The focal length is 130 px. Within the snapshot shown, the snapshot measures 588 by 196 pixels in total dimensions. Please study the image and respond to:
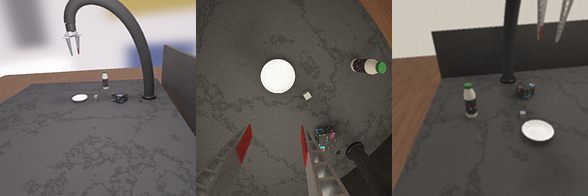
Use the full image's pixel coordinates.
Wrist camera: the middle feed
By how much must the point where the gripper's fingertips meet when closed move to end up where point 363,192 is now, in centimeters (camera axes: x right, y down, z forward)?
(34.6, 41.0, 32.3)

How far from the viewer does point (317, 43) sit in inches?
14.83

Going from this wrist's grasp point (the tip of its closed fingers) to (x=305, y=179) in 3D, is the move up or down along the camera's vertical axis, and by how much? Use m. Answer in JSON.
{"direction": "down", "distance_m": 0.356}

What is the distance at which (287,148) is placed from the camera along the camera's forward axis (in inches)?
18.33

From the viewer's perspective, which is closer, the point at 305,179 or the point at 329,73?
the point at 329,73

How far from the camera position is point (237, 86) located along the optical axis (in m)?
0.387

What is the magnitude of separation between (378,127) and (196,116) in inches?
30.19

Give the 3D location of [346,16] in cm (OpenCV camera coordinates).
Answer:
(18.2, -27.9, 35.9)

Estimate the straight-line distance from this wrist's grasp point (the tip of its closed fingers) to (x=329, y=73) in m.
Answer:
0.345

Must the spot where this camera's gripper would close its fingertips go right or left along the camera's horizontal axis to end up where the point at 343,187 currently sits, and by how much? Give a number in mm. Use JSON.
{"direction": "right", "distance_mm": 37}

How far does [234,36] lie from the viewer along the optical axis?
0.344 metres

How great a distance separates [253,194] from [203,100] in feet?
1.792

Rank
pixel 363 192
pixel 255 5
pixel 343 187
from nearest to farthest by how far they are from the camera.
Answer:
pixel 343 187, pixel 255 5, pixel 363 192

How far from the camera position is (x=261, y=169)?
0.486 metres

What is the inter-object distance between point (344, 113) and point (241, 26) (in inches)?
18.17

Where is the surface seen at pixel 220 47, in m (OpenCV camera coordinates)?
(-0.234, -0.165, 0.347)

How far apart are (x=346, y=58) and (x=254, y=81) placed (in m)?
0.311

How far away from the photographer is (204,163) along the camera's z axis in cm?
45.8

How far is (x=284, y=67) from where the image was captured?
0.383 m

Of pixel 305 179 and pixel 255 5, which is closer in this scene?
pixel 255 5

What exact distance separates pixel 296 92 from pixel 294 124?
0.115 metres

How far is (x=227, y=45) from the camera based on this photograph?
13.72 inches

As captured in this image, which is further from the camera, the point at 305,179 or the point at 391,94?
the point at 305,179

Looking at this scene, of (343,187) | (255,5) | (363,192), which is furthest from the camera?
(363,192)

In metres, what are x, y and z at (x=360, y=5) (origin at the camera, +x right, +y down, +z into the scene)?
(0.250, -0.340, 0.349)

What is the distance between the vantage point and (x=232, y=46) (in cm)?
35.2

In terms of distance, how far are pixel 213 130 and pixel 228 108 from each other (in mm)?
126
